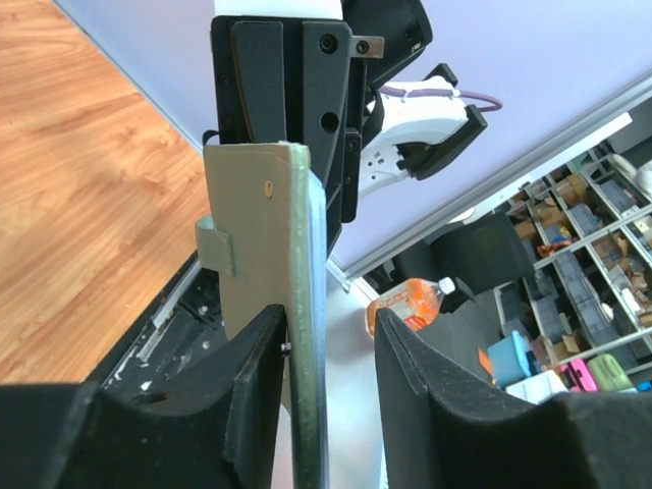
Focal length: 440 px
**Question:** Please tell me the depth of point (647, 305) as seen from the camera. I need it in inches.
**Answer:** 159.0in, roughly.

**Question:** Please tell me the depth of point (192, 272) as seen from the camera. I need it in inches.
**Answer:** 26.0in, roughly.

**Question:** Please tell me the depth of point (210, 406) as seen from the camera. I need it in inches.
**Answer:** 2.4in, roughly.

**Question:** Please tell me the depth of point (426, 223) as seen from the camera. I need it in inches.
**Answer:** 36.0in, roughly.

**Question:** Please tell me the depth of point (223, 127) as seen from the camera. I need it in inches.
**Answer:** 8.2in, roughly.

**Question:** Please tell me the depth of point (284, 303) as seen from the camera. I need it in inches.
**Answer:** 5.2in, roughly.

